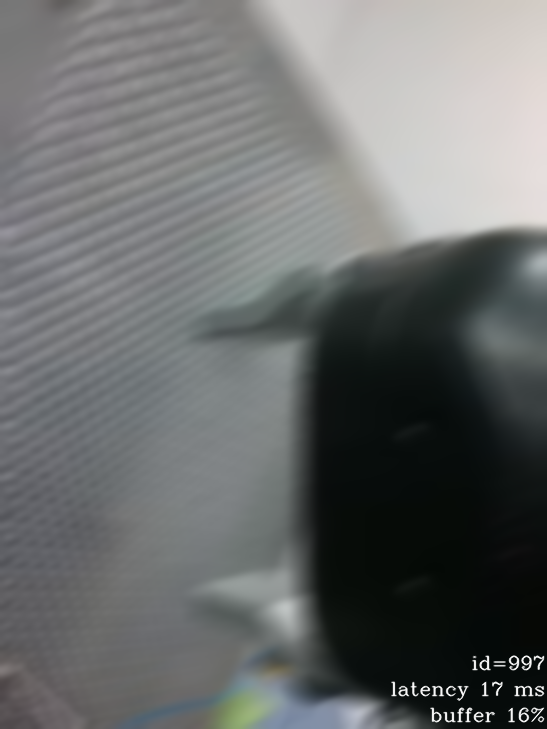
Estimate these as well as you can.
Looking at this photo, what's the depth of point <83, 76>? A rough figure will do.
502 millimeters

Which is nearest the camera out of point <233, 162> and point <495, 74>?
Point <233, 162>

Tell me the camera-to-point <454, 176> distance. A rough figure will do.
1616 millimeters

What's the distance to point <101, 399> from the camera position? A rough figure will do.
603 millimeters

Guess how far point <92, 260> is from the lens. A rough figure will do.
553 millimeters

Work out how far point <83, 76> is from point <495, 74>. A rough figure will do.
1374 millimeters

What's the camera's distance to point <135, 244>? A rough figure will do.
586 millimeters

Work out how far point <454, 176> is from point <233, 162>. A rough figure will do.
1083 millimeters

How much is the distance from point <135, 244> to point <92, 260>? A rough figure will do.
47 millimeters

